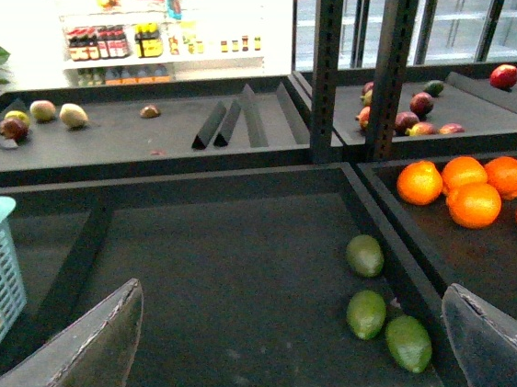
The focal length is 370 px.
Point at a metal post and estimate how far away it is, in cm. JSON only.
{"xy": [396, 20], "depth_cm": 72.0}
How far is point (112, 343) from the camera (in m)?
0.081
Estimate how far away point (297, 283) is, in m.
0.657
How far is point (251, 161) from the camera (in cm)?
94.4
